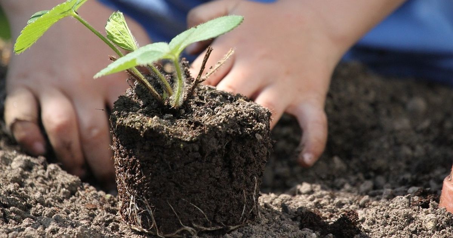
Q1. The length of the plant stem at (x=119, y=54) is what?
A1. 54 mm

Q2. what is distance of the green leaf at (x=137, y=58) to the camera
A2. 271 mm

